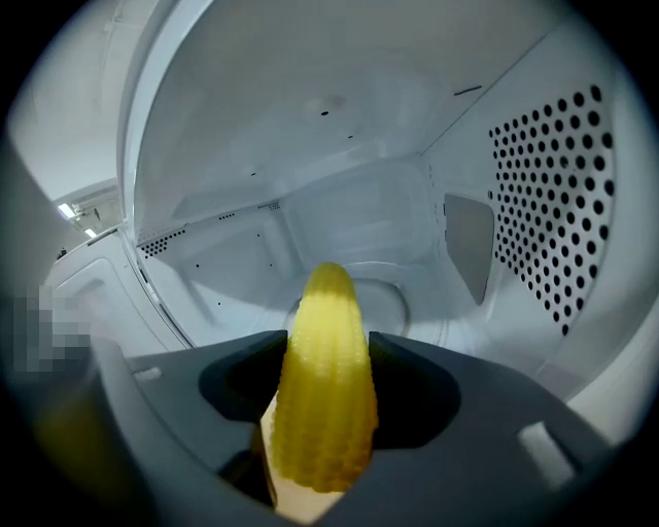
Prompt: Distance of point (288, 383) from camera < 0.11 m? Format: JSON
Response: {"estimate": true}

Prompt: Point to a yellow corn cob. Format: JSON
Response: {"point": [324, 380]}

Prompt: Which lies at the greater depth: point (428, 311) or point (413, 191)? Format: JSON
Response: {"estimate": "point (413, 191)"}

